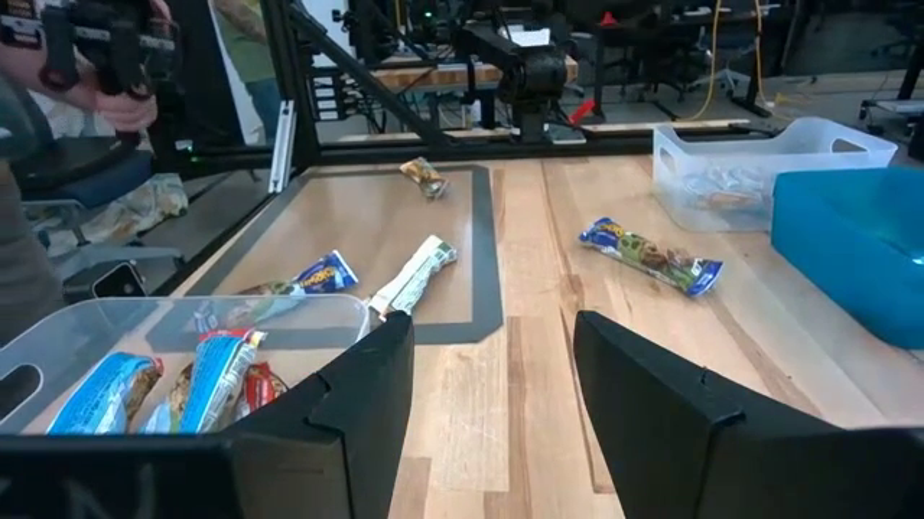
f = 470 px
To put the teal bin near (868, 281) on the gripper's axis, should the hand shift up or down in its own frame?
down

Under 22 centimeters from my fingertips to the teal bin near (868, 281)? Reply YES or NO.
NO

